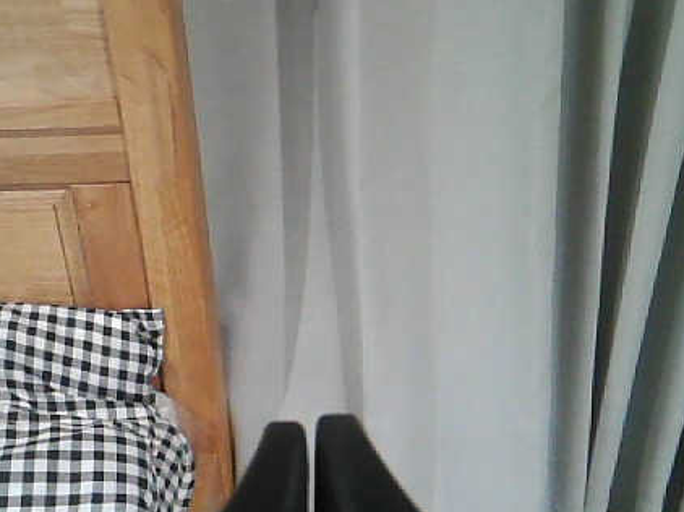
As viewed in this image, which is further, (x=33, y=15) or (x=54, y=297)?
(x=54, y=297)

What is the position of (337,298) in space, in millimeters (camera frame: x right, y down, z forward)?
(-4, 52, 956)

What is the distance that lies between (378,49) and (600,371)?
0.584 m

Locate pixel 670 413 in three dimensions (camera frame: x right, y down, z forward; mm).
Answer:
(468, 227, 1176)

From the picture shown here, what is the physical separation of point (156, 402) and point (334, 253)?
0.862ft

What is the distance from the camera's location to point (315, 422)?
3.307 feet

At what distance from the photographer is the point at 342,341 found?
38.14 inches

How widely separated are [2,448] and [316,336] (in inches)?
15.39

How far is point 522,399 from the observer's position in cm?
100.7

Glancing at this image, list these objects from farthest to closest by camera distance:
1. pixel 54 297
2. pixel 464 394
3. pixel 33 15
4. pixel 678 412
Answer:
pixel 678 412 → pixel 464 394 → pixel 54 297 → pixel 33 15

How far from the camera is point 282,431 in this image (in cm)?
11.3

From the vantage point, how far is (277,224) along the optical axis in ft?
3.188

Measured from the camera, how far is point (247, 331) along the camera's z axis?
0.997 meters

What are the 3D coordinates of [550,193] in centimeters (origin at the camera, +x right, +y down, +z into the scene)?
(23.4, -7.0, 92.2)

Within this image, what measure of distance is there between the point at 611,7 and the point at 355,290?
42.6cm

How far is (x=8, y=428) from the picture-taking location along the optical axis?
759 millimetres

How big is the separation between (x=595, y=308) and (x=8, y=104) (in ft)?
2.484

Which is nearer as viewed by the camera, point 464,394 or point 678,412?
point 464,394

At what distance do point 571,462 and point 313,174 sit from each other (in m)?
0.603

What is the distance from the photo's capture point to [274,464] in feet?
0.331

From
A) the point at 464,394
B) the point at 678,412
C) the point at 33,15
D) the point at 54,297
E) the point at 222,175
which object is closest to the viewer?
the point at 33,15

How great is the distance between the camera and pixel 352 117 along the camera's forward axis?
84.8cm
